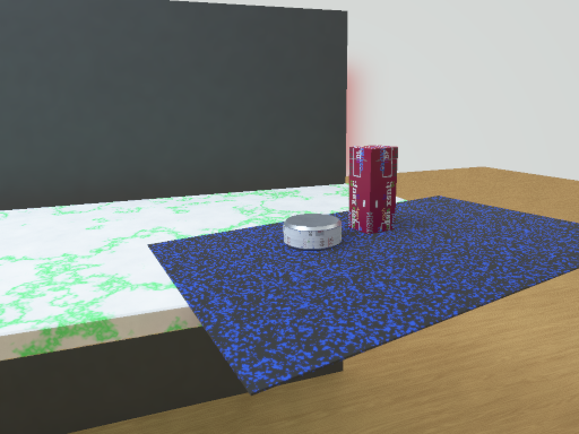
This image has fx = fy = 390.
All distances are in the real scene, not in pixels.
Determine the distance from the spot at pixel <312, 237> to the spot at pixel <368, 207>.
Approx. 12.2 cm
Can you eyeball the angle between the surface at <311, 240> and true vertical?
Approx. 0°
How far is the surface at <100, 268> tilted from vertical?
Approx. 90°
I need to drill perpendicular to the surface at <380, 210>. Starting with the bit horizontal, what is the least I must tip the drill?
Approx. 0°
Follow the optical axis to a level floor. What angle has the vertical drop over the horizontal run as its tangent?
Approx. 14°
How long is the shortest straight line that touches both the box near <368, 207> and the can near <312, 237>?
Approx. 5.2 cm
